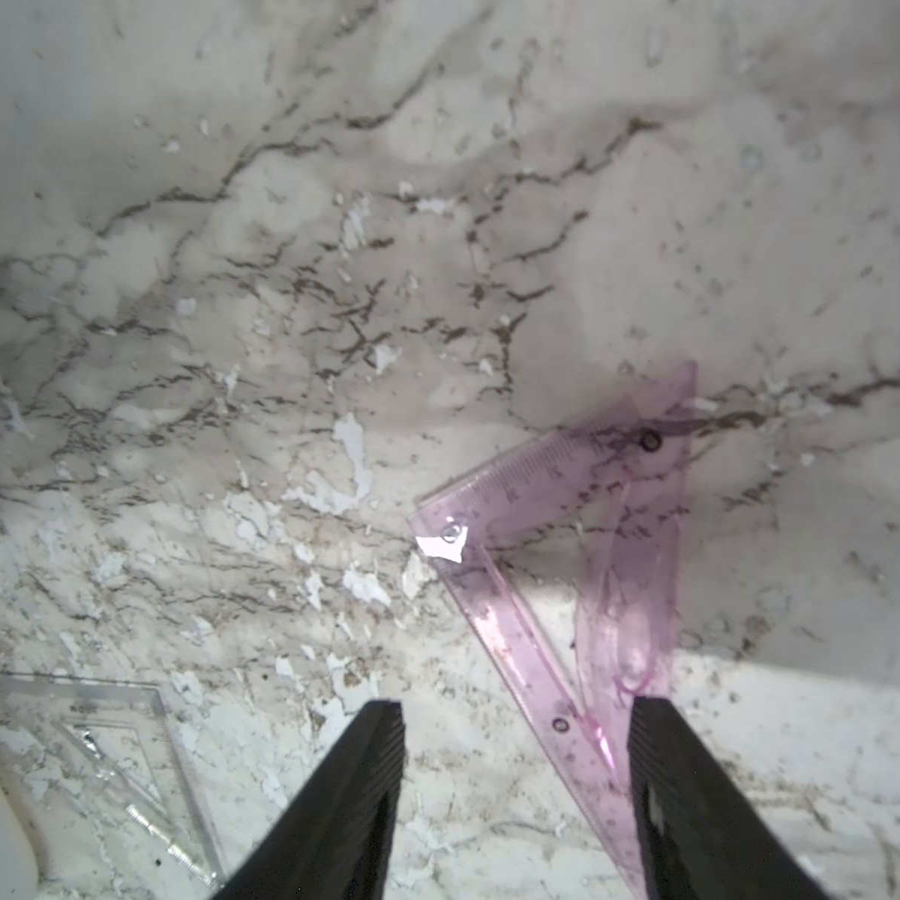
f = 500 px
(1) How far must the jaws travel forward to reach the level of the pink set square at <583, 561>? Answer in inches.
Solution: ~1.0 inches.
(2) Work out how much the end effector should move sideways and vertically to point at the pink set square at <583, 561>. Answer in inches.
Solution: 0.6 inches to the right and 0.7 inches up.
